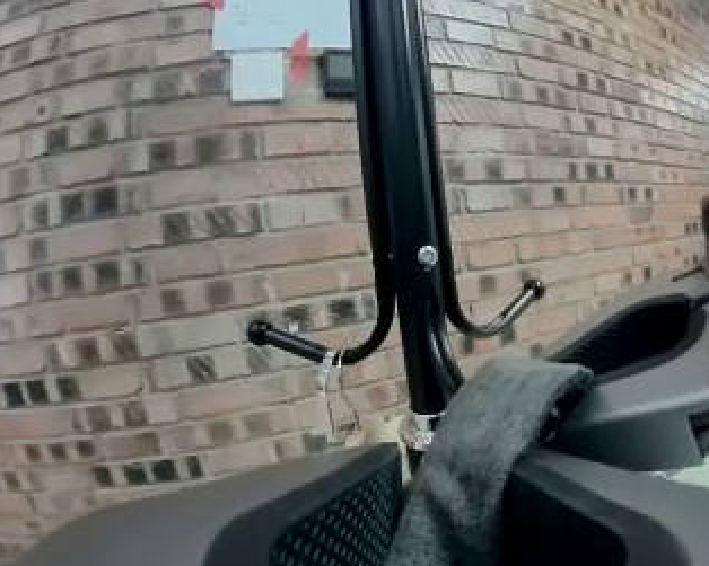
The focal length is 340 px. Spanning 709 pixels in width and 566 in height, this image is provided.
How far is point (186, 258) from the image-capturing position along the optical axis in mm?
554

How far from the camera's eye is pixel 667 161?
2.398 ft

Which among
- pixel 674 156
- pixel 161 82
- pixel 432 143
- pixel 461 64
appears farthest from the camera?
pixel 674 156

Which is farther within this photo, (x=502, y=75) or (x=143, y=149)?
(x=502, y=75)

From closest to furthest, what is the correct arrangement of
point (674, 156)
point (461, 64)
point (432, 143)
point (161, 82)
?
point (432, 143)
point (161, 82)
point (461, 64)
point (674, 156)

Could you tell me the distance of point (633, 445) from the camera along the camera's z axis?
0.07m

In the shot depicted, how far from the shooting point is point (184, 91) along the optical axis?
523 mm

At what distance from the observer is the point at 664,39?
69.5 cm

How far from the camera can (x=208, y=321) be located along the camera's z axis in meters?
0.57

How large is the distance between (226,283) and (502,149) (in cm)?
58.5

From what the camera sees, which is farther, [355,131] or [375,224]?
[355,131]

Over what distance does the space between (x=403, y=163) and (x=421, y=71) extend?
69mm

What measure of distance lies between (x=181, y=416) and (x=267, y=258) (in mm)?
317

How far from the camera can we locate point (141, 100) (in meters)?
0.51

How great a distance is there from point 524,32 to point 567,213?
44.5 centimetres

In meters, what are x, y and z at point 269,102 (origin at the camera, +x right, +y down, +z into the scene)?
(-0.153, -0.303, 0.549)

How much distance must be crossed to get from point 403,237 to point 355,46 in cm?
14.0

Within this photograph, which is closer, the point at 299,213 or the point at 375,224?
the point at 375,224

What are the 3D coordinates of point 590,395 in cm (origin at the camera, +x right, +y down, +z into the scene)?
(7.6, 3.8, 9.1)

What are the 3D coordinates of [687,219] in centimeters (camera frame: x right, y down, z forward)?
(107.4, -21.6, 77.1)

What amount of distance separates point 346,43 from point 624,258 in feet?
2.78

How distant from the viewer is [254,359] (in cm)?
58.8

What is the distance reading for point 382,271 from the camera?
22.4cm
